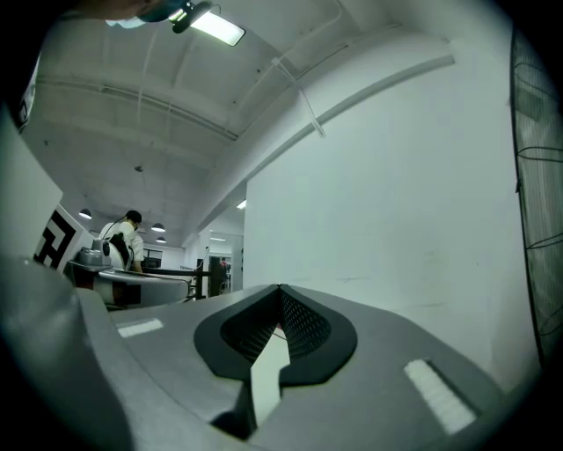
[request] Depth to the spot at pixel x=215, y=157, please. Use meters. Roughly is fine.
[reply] 2.83 m
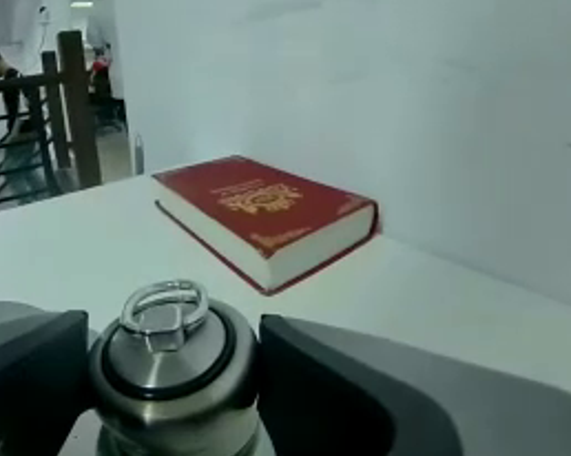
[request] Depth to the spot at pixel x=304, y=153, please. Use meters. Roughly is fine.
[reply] 0.49 m
